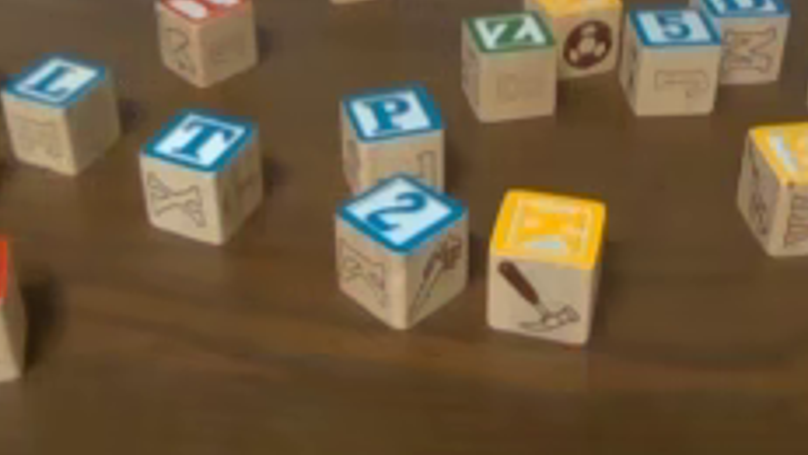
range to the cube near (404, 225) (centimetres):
33.4
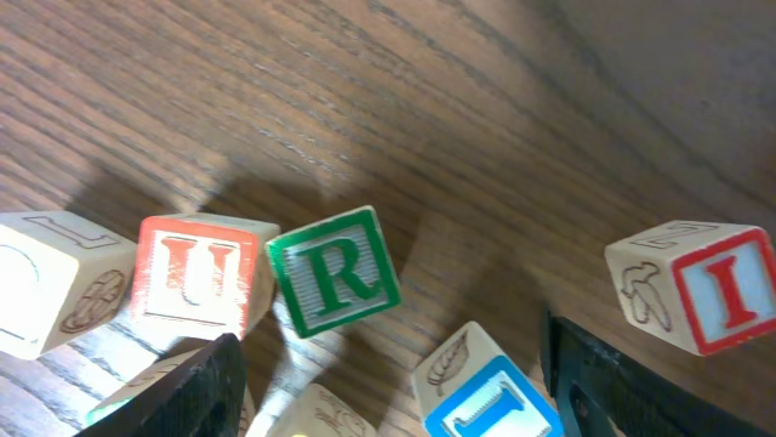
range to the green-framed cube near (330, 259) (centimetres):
10.6
